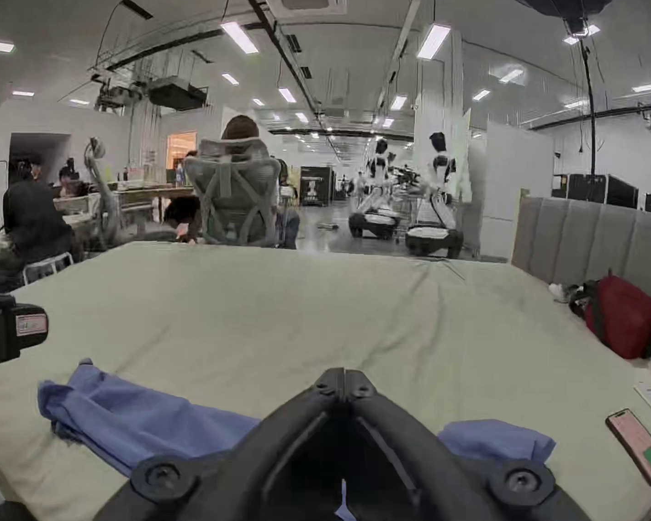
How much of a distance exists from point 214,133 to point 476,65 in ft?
23.724

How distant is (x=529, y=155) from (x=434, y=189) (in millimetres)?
1383

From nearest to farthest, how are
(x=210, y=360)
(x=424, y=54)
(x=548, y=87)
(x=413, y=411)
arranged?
1. (x=413, y=411)
2. (x=210, y=360)
3. (x=424, y=54)
4. (x=548, y=87)

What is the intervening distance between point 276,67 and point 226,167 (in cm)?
685.0

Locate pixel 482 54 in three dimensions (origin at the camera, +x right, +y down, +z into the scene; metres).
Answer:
(3.916, -5.367, 4.432)

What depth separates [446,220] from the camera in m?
2.899

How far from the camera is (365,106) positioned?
7.370 m

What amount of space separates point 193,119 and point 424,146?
6.161 meters

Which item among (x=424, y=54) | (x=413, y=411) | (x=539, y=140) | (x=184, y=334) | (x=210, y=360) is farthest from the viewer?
(x=424, y=54)

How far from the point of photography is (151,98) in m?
4.918

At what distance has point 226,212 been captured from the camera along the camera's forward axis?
136.7cm

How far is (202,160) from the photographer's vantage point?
112.9 cm

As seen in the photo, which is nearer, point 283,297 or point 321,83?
point 283,297

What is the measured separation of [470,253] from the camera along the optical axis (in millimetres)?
3148

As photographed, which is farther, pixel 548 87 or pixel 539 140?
pixel 548 87

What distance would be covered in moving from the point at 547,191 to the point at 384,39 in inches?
214.33

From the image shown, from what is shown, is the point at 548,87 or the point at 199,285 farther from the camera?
the point at 548,87

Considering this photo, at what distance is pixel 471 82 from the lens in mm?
5081

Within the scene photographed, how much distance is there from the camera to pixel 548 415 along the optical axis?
0.804 ft

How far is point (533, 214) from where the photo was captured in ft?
2.829

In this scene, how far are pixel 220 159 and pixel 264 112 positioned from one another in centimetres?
753.2

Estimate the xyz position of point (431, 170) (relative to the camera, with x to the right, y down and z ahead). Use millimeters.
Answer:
(1222, -1057, 2754)

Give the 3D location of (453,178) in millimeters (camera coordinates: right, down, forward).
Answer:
(1617, -1042, 2924)
